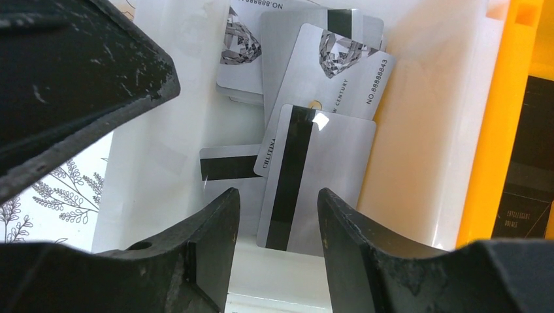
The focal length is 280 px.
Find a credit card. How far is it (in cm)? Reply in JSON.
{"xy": [324, 143], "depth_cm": 15.4}
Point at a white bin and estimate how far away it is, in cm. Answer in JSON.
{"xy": [443, 32], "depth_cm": 11.2}
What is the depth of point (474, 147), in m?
0.09
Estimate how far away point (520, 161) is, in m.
0.18
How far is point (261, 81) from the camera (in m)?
0.16
